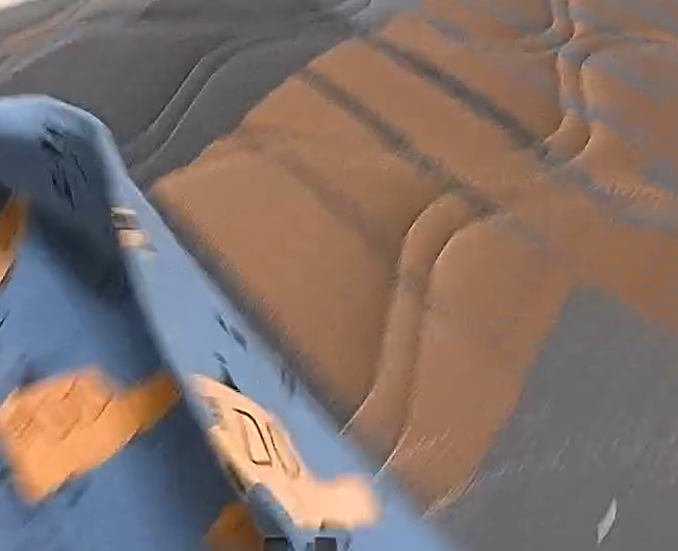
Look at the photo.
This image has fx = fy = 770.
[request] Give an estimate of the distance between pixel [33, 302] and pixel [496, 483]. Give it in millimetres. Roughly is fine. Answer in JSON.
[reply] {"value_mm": 219}
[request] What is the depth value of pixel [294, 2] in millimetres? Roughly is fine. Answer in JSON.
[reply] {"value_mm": 643}
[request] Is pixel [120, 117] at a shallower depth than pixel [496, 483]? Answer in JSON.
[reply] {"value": false}
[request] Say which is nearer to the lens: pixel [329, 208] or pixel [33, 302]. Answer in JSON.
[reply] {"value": "pixel [33, 302]"}
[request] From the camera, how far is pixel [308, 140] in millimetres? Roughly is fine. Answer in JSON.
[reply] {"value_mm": 469}
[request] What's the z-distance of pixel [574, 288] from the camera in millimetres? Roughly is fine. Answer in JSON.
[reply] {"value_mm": 371}
